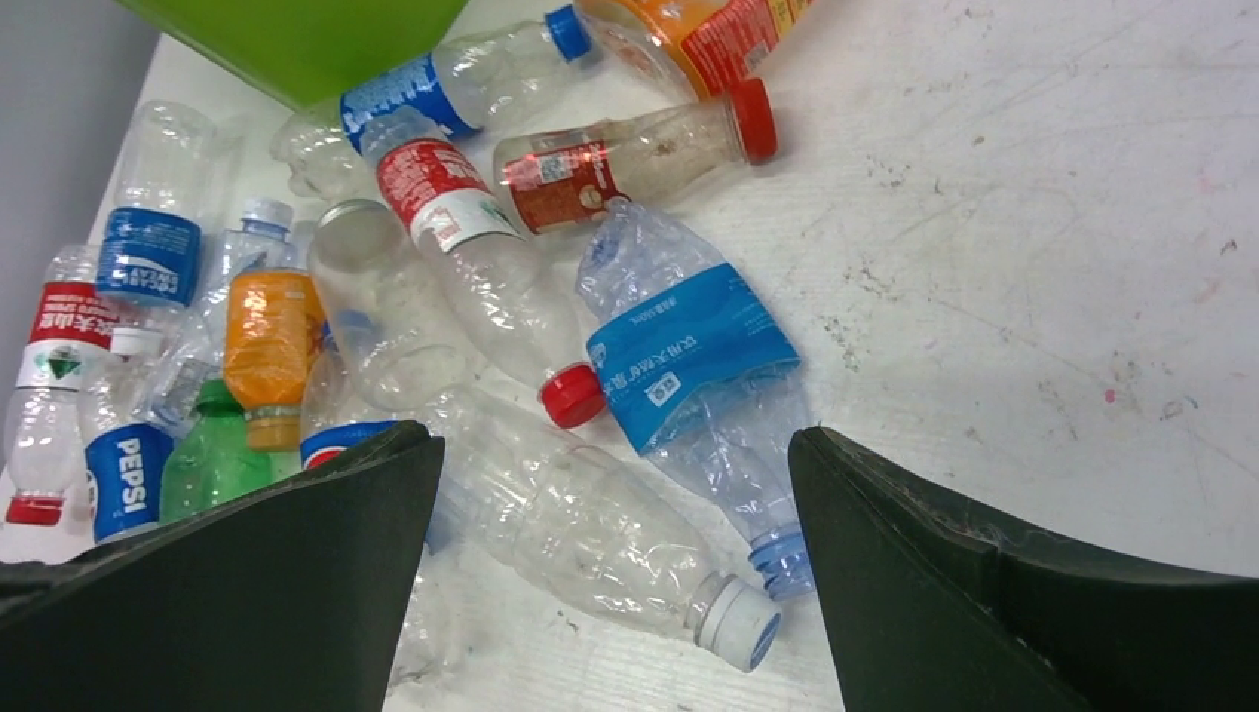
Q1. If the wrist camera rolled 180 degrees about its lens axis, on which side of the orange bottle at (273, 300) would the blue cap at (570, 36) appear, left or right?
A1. left

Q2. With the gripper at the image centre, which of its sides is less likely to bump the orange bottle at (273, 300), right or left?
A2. right

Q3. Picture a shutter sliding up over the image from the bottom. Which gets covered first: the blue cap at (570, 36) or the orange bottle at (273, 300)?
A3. the orange bottle

